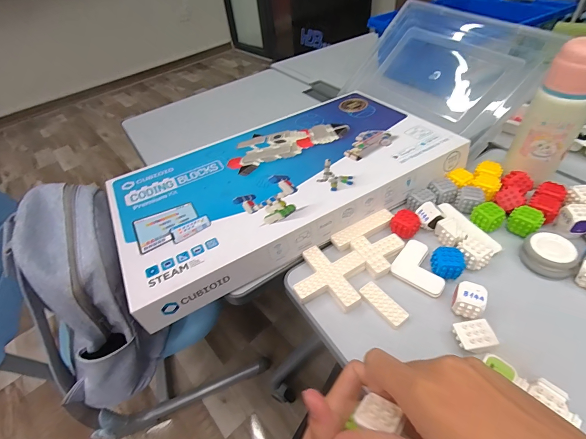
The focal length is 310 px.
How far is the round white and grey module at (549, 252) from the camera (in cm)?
40.3
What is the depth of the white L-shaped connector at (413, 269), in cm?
41.8
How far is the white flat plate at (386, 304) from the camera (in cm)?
38.8
